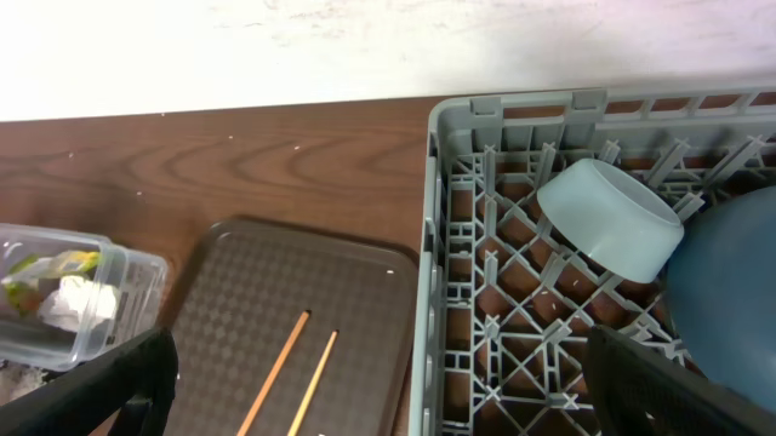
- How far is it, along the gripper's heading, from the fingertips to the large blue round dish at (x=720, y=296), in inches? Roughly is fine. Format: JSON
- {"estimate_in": 6}
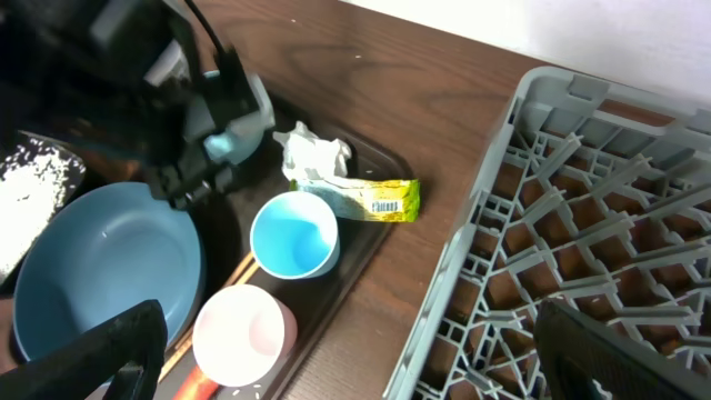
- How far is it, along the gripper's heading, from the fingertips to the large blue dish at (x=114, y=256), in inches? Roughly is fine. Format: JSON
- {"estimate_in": 11}
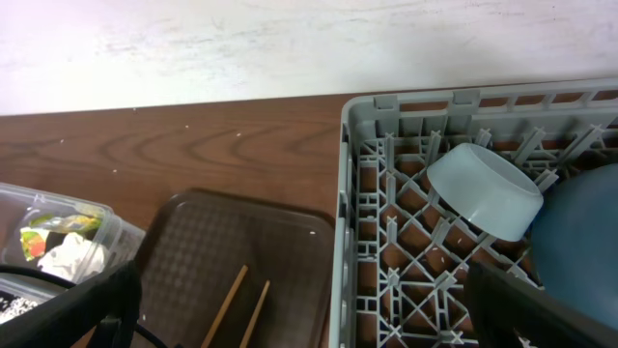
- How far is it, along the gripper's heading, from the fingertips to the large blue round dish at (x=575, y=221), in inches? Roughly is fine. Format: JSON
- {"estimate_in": 7}
